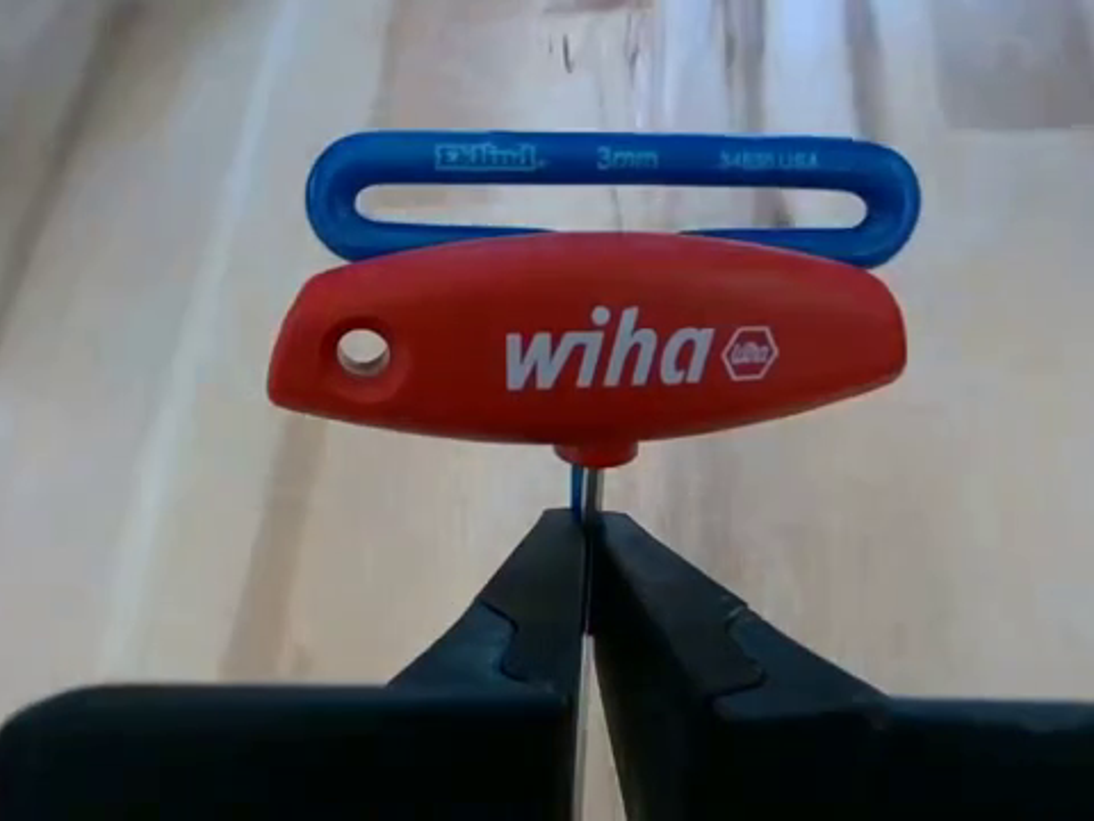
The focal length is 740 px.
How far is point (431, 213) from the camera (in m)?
0.23
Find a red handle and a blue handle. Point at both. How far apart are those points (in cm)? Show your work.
Red handle: at (591, 343), depth ≈ 8.2 cm
Blue handle: at (379, 158), depth ≈ 9.8 cm
Offset across the image ≈ 3.7 cm
Depth offset = 9.8 - 8.2 = 1.6 cm
Total distance = sqrt(offset across the image^2 + depth offset^2) = sqrt(3.7^2 + 1.6^2) = 4.0 cm
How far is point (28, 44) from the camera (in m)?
0.30
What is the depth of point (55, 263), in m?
0.25
